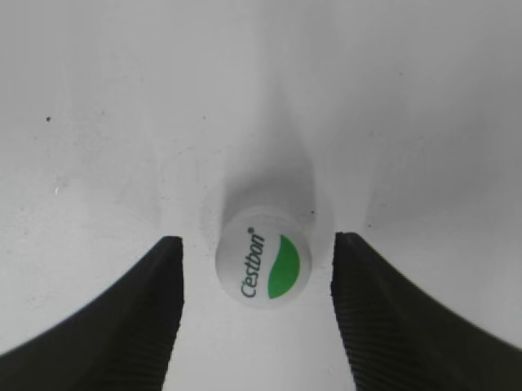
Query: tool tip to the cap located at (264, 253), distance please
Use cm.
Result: 0.4 centimetres.
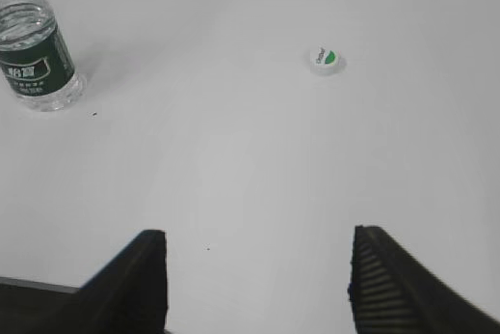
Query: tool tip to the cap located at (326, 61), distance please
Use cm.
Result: 39.9 centimetres.
